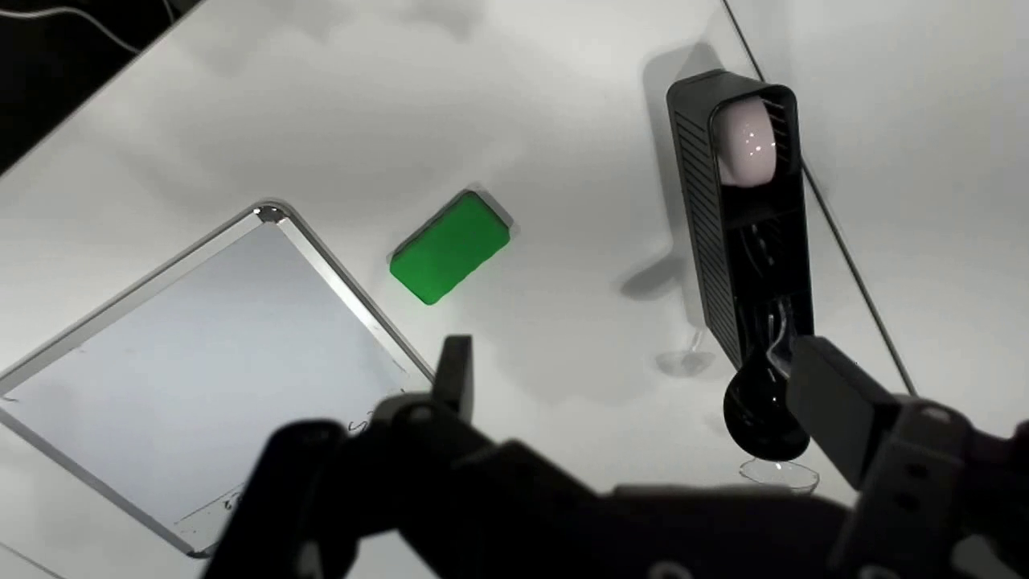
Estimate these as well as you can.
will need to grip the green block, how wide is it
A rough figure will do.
6 cm wide.
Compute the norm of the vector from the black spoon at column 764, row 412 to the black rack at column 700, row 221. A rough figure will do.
approx 17 cm
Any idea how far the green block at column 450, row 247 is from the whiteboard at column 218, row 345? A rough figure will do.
Approximately 24 cm.
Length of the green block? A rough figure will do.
Approximately 11 cm.
